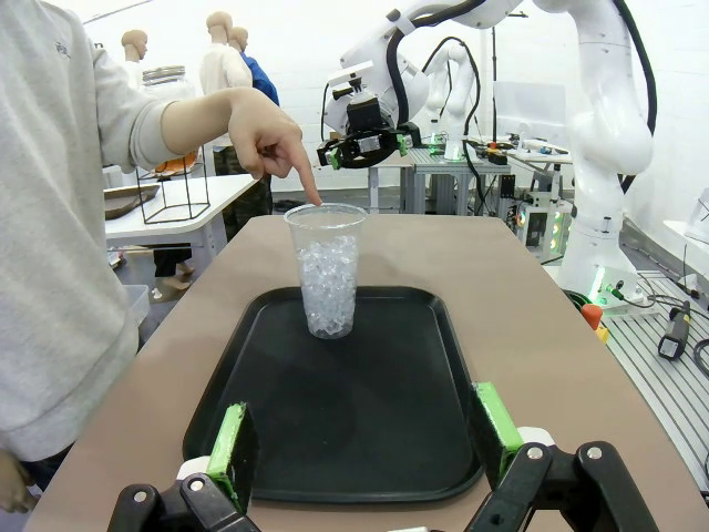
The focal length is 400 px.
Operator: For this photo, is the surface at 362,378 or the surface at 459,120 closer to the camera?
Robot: surface at 362,378
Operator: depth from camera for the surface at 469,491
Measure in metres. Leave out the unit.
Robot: 0.282
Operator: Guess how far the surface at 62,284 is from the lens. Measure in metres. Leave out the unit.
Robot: 0.366
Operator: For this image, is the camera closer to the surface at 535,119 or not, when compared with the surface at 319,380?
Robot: no
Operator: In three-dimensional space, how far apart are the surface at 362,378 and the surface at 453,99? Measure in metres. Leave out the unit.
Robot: 2.155
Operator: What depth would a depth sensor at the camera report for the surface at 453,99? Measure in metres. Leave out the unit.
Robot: 2.162
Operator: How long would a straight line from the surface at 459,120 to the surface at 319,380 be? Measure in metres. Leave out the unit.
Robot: 2.162
